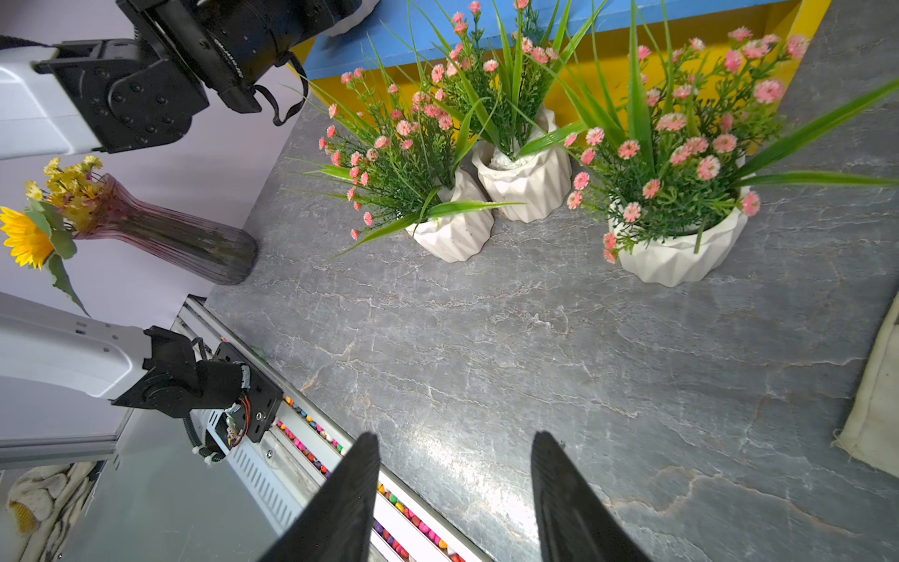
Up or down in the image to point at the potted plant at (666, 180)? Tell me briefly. In the picture, up.
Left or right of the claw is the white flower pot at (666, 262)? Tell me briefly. Right, judging by the image.
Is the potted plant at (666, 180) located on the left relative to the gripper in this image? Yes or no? No.
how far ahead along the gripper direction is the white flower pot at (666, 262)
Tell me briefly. 14.8cm ahead.
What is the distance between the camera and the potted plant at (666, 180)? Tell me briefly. The potted plant at (666, 180) sits about 17.8cm away.
